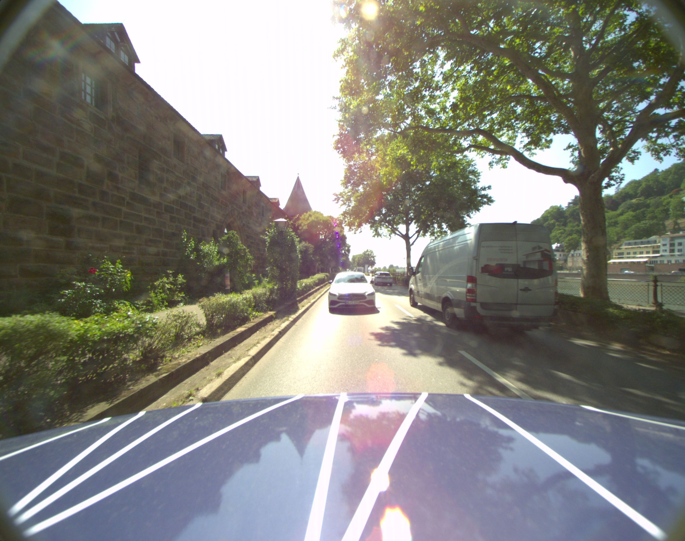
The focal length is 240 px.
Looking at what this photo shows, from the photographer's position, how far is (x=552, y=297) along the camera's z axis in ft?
14.0

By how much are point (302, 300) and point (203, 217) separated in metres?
8.42

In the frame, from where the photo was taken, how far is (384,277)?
23.7m

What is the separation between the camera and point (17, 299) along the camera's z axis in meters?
5.89

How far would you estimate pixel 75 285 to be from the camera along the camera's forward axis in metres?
6.98

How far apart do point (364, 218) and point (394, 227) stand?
35.0ft

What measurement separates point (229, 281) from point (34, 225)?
23.3 feet

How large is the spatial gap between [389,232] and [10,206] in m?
38.6

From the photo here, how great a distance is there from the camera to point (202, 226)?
46.4ft

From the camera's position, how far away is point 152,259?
1047 centimetres

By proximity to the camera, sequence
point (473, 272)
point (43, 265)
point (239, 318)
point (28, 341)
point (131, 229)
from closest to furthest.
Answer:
point (28, 341)
point (473, 272)
point (239, 318)
point (43, 265)
point (131, 229)

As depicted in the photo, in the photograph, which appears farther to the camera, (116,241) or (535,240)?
(116,241)

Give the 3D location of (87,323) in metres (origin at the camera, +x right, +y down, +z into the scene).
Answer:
(-6.33, 1.24, 5.95)

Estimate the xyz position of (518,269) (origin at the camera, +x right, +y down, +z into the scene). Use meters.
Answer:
(3.16, -0.06, 4.35)

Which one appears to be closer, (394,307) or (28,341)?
(28,341)

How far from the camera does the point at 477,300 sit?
4785 mm

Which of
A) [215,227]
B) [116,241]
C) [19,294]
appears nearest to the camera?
[19,294]

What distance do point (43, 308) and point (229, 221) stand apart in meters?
12.6

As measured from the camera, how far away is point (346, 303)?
366 inches

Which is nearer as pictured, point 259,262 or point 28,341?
point 28,341

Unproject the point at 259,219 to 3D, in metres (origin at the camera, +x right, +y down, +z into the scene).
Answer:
(-8.19, -5.23, 23.24)

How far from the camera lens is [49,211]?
6785 mm

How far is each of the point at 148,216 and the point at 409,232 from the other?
26.6 meters
